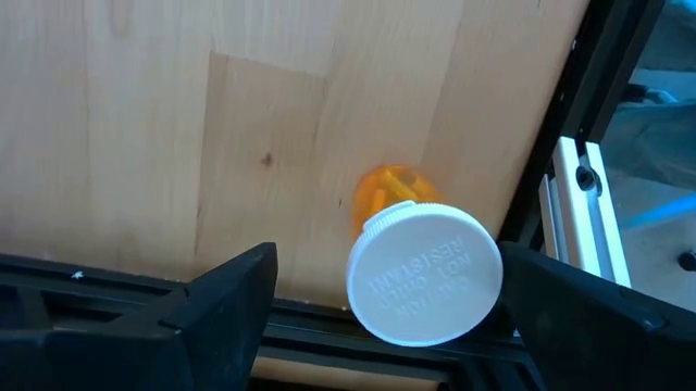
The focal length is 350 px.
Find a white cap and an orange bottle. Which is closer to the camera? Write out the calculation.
White cap: pixel (424, 272), depth ≈ 9.8 cm
Orange bottle: pixel (393, 184), depth ≈ 15.6 cm
Depths: 9.8 < 15.6
Closer to the camera: white cap
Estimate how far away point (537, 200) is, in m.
0.163
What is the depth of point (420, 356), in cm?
17.1
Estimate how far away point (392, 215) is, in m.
0.096
